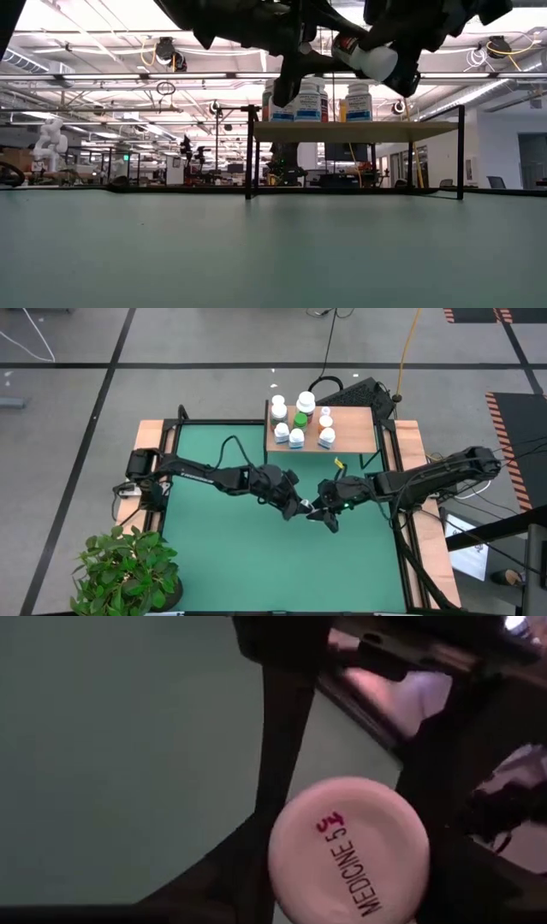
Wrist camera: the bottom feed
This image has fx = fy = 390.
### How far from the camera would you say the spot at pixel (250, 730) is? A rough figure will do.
367 millimeters.

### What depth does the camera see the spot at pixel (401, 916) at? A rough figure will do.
77 millimeters.

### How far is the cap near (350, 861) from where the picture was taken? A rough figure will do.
79 millimeters.

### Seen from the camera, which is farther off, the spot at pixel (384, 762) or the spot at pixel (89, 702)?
The spot at pixel (384, 762).

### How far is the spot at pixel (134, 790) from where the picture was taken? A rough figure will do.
268 millimeters.

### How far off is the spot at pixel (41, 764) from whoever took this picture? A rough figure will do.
236 millimeters.

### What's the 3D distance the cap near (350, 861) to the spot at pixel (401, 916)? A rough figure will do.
15 millimeters.

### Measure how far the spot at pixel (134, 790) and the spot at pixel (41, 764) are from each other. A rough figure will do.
56 millimeters.

